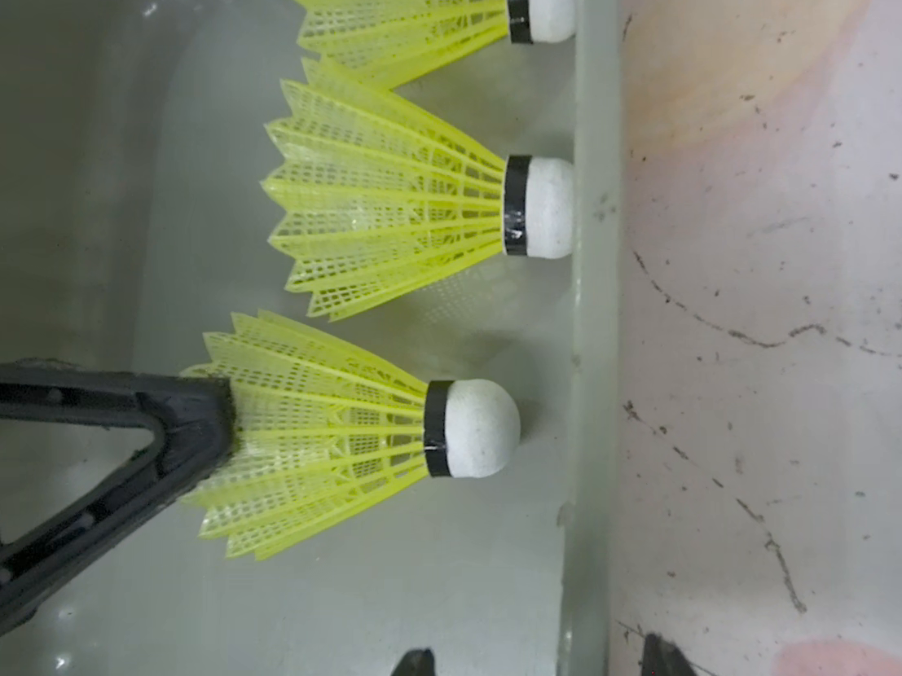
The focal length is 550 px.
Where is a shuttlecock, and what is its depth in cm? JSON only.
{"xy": [348, 429], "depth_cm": 13.6}
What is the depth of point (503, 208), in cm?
14.4
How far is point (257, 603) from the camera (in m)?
0.195
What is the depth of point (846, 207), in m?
0.142
